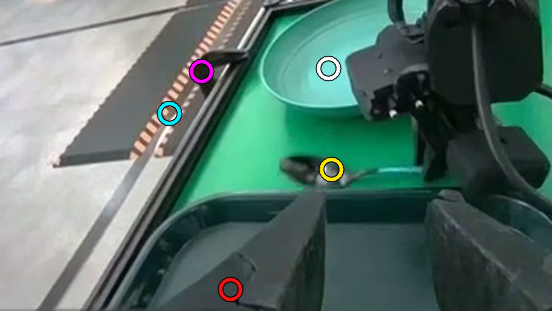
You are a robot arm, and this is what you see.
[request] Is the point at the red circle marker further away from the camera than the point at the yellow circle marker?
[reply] No
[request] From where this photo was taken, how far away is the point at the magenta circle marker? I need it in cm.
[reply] Depth: 67.8 cm.
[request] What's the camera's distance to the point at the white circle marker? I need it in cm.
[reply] Somewhere near 59.3 cm.
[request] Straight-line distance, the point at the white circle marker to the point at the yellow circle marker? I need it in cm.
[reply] Somewhere around 17.8 cm.
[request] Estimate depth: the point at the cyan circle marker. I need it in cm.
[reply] The camera is 233.1 cm from the point at the cyan circle marker.
